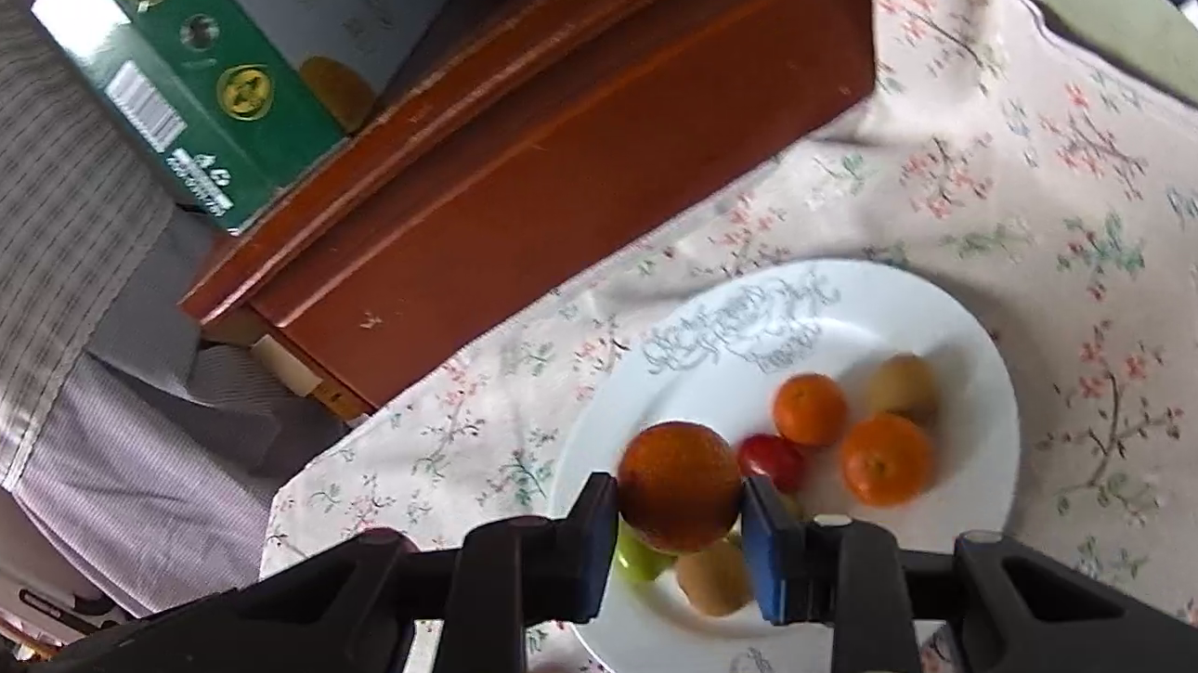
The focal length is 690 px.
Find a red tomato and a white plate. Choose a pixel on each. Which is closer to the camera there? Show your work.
Red tomato: pixel (769, 456), depth ~ 25.9 cm
White plate: pixel (718, 359), depth ~ 32.6 cm
Depths: 25.9 < 32.6
Closer: red tomato
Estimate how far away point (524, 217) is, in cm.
37.9
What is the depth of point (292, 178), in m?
0.322
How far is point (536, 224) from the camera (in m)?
0.385
